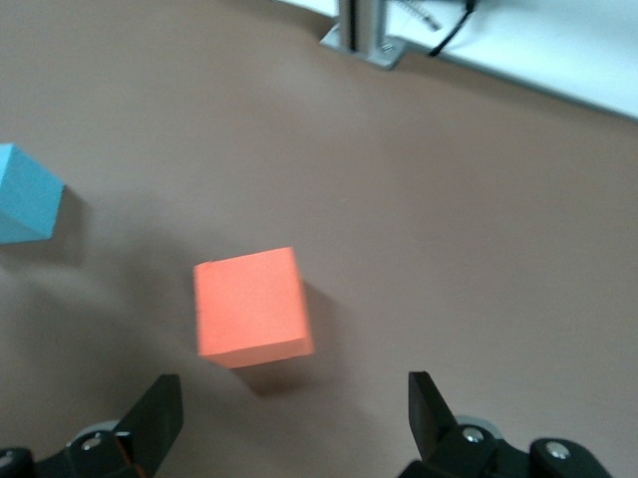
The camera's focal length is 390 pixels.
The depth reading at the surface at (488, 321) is 10.8in.
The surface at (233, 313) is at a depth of 9.2in.
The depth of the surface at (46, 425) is 10.7in.
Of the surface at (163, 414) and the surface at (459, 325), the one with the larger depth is the surface at (459, 325).
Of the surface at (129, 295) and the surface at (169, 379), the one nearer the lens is the surface at (169, 379).
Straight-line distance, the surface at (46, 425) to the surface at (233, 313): 6.7in.
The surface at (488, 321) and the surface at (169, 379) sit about 8.7in from each other.
